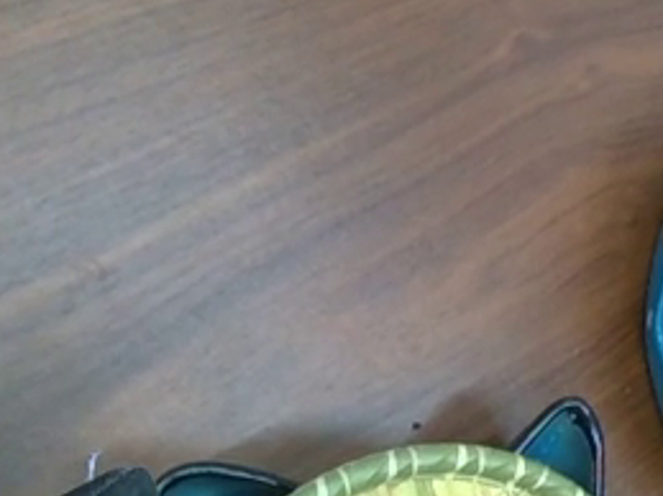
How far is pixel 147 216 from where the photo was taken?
0.328 m

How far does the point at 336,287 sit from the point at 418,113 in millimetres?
72

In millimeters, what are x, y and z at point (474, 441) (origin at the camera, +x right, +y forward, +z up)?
(51, 352, -69)

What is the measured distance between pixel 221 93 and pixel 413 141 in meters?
0.069

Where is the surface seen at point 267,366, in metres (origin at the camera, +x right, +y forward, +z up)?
(-0.020, 0.332, -0.039)

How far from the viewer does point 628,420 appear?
37.6 cm

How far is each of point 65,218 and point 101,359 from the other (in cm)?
4.4

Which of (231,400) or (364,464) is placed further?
(231,400)

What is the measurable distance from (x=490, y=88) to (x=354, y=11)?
58 millimetres

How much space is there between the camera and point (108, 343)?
0.317 meters

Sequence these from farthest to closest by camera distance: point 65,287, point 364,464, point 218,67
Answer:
point 218,67 → point 65,287 → point 364,464

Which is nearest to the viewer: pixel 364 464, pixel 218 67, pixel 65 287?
pixel 364 464

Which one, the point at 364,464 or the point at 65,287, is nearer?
the point at 364,464

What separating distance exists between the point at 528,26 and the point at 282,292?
14.7cm

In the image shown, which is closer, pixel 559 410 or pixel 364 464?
pixel 364 464

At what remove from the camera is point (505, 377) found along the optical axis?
36.1 cm

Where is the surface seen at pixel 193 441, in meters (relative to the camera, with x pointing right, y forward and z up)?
(-0.042, 0.320, -0.061)

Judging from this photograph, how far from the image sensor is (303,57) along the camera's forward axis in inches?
13.98

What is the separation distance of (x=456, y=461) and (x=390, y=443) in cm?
5.4

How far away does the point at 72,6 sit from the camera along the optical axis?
0.332 metres

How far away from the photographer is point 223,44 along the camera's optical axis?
0.346m

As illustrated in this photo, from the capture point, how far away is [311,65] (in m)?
0.356

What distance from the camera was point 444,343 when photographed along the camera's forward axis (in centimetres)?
35.5
